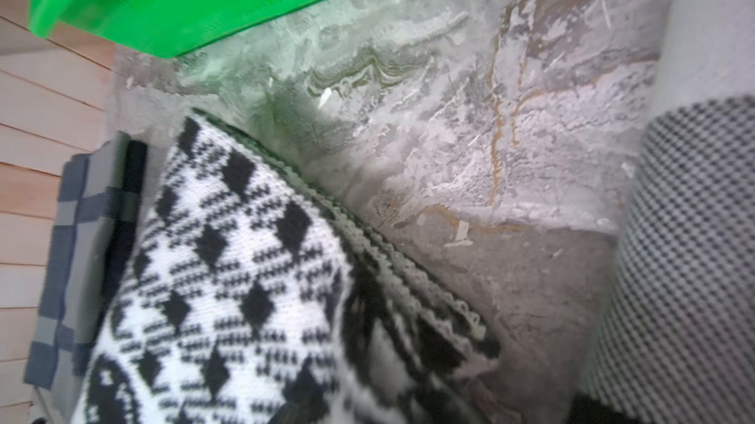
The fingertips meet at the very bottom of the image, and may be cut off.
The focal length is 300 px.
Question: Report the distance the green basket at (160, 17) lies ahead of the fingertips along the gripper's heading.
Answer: around 21.7 cm

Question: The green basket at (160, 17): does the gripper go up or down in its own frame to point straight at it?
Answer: up

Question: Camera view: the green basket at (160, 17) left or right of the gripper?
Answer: left

